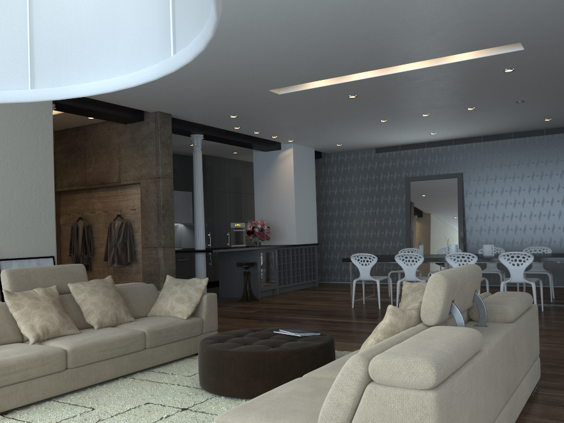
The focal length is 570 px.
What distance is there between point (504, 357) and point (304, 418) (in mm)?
1256

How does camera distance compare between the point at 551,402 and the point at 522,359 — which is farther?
the point at 551,402

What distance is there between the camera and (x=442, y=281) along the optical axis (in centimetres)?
273

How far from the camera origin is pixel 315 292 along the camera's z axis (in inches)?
435

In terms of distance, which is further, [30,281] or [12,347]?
[30,281]

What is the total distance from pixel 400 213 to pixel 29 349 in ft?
30.6

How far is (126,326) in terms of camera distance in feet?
16.4

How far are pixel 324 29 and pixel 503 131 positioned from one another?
7.01 m

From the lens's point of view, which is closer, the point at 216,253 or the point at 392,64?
the point at 392,64

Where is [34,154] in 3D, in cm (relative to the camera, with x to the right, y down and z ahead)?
(-283, -64, 648)

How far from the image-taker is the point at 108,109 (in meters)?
7.82

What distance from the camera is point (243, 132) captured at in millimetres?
10168

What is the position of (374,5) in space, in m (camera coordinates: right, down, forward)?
(0.76, -1.68, 4.65)

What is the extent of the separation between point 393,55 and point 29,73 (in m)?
5.60

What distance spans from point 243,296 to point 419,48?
5.54 metres

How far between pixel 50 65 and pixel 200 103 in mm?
7216

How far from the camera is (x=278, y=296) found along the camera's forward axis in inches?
412

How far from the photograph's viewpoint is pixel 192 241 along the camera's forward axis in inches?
507

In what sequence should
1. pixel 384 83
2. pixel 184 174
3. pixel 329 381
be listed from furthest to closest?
pixel 184 174 → pixel 384 83 → pixel 329 381

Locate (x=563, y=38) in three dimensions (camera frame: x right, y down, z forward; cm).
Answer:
(277, -171, 561)

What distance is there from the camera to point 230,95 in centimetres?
747

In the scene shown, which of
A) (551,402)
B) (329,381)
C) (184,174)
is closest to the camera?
(329,381)

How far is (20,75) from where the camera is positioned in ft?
2.71
